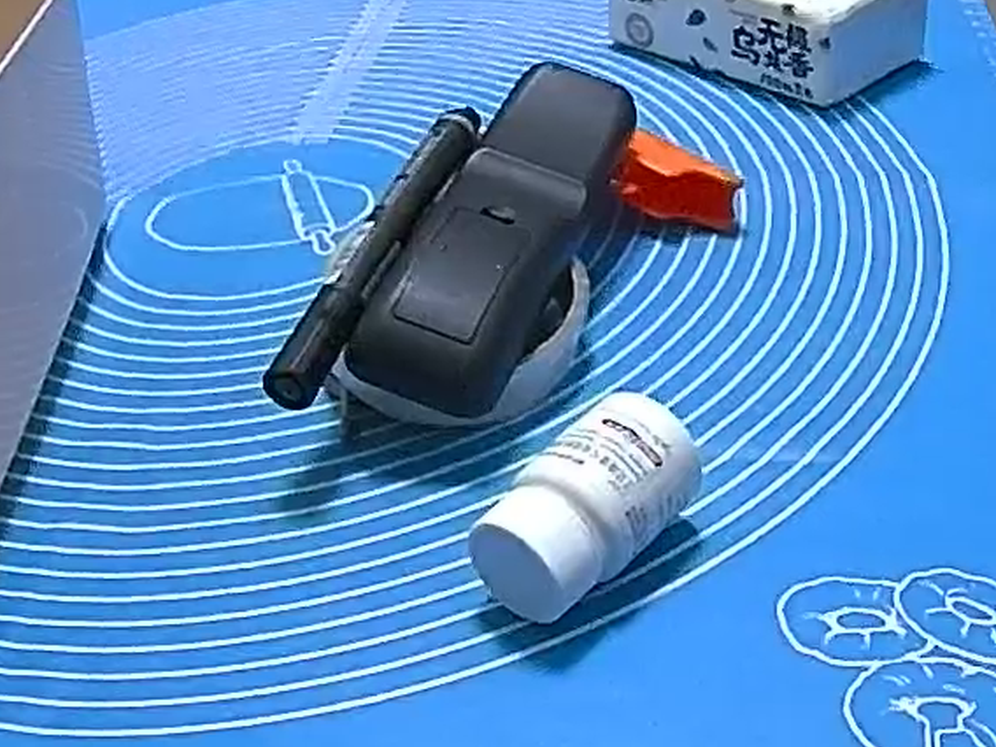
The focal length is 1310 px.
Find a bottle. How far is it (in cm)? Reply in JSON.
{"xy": [591, 505], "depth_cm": 33.3}
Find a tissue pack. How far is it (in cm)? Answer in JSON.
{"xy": [767, 14], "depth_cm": 56.2}
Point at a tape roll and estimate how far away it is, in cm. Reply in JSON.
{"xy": [565, 339], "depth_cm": 41.4}
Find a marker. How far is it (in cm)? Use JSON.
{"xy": [372, 260], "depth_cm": 39.7}
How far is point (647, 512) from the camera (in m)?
0.34
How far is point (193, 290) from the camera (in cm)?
48.2
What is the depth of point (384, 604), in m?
0.35
